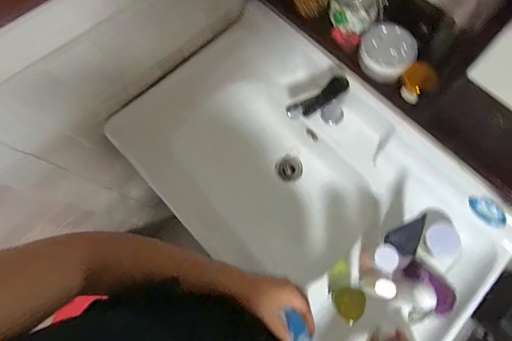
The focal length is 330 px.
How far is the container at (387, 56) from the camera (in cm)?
48.3
